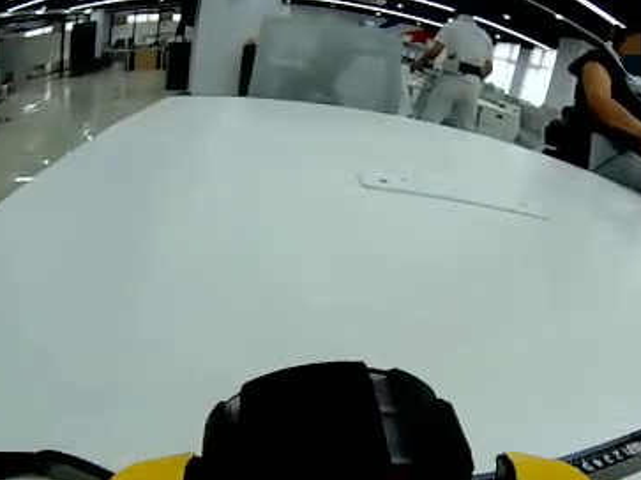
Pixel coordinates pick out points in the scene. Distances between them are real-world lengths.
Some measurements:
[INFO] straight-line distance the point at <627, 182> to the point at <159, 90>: 515.4 cm
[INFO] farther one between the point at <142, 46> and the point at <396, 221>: the point at <142, 46>
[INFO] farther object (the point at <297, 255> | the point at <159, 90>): the point at <159, 90>
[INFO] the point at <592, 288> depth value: 33.2 cm
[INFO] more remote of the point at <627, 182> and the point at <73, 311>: the point at <627, 182>
